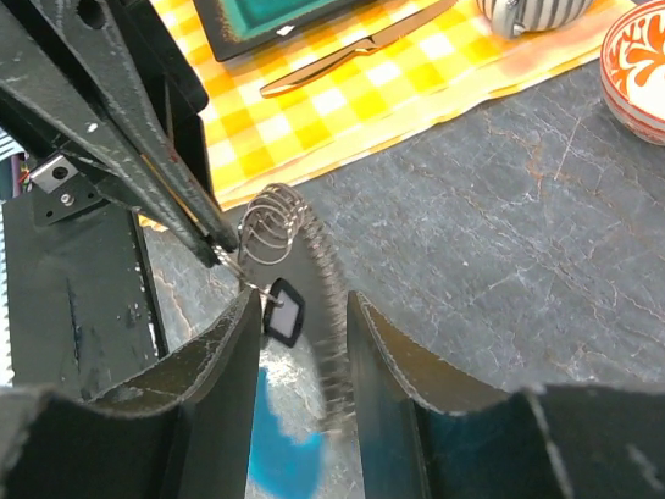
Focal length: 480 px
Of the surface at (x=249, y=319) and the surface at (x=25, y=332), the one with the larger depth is the surface at (x=25, y=332).
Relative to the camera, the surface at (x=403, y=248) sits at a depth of 34.5cm.
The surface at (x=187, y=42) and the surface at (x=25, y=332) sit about 31.1cm from each other.
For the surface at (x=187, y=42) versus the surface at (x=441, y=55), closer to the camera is the surface at (x=441, y=55).
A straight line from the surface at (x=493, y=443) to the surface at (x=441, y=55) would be 41.3cm long.
